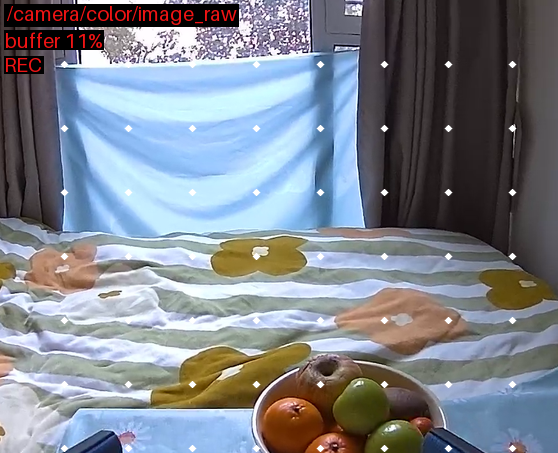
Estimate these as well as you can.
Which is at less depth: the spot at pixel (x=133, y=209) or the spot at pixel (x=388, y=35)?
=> the spot at pixel (x=388, y=35)
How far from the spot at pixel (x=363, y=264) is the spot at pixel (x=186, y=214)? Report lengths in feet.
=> 2.5 ft
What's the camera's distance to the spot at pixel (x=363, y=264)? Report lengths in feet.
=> 4.2 ft
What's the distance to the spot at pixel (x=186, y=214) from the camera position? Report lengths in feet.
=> 5.8 ft
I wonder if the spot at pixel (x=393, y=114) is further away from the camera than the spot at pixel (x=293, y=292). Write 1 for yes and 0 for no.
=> 1
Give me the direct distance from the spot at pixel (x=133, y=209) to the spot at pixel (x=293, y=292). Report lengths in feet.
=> 2.9 ft
